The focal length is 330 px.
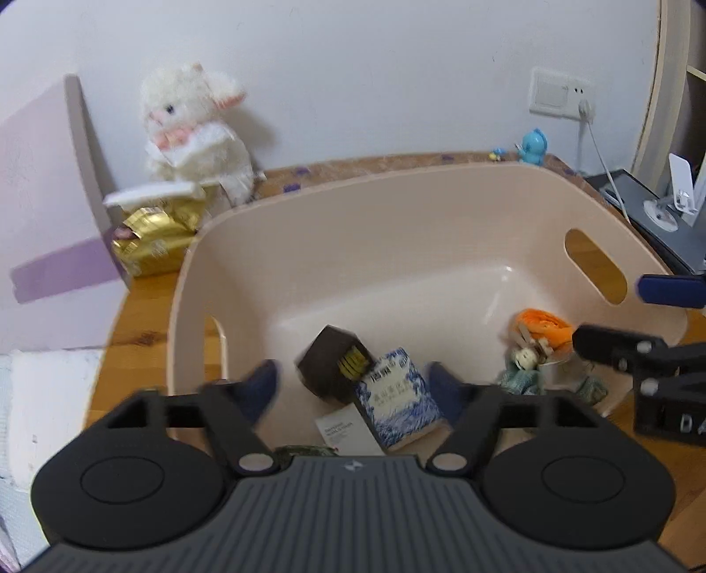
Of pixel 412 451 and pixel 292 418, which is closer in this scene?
pixel 412 451

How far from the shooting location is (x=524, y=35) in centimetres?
38.8

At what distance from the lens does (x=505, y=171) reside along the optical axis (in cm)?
25.5

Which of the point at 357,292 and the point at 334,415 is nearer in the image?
the point at 334,415

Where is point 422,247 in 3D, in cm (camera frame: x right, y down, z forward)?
(6.0, -3.6, 28.8)

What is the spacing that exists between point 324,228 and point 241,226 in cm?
6.3

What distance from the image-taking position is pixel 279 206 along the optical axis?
225 mm

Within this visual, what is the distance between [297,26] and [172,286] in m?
0.41

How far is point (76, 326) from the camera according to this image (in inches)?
21.20

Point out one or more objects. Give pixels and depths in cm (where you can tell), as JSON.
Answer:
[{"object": "dark box", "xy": [333, 364], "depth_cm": 21.2}, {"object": "gold packet", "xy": [150, 238], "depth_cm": 33.4}, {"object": "blue-and-white box", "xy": [397, 406], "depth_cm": 21.0}, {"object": "pink board", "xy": [44, 221]}, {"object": "beige plastic bin", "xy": [441, 207], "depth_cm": 26.5}, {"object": "white plush lamb", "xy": [194, 128], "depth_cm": 35.7}]

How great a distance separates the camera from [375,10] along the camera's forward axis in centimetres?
36.0

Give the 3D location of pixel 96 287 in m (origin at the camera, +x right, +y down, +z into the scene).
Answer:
(-0.498, 0.000, 0.494)

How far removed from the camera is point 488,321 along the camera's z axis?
281 millimetres

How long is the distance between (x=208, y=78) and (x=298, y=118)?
0.17 m

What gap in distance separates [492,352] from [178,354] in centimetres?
23.4

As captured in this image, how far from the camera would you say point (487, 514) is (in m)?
0.04

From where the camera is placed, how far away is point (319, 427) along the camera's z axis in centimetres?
21.3

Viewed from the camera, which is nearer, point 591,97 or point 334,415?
point 334,415
